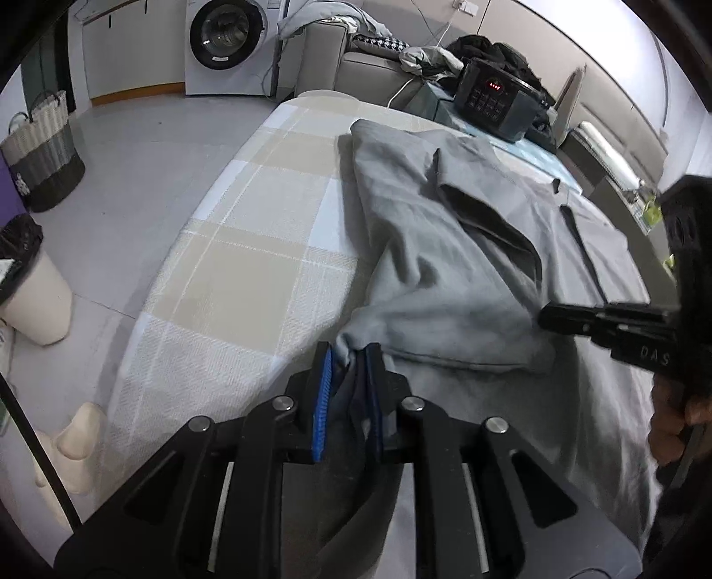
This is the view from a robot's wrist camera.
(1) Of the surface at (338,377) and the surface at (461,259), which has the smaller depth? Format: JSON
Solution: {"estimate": "surface at (338,377)"}
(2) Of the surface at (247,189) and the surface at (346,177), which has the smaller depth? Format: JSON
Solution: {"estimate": "surface at (247,189)"}
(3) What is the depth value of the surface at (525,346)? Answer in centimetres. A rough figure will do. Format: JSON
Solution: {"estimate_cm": 15}
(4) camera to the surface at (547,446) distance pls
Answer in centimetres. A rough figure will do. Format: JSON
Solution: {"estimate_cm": 11}
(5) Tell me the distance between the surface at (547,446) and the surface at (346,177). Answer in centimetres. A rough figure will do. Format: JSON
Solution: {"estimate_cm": 26}
